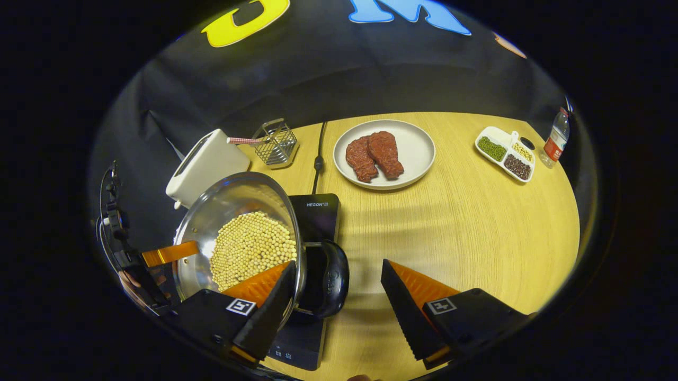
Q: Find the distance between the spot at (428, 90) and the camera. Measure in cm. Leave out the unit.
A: 34.2
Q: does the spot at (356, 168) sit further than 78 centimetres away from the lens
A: nope
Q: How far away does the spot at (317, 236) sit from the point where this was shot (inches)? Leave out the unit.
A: 8.1
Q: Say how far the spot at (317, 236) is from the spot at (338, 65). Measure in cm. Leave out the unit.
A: 44.7
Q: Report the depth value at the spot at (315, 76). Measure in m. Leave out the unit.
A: 0.347
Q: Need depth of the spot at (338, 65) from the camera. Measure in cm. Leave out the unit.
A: 31.6
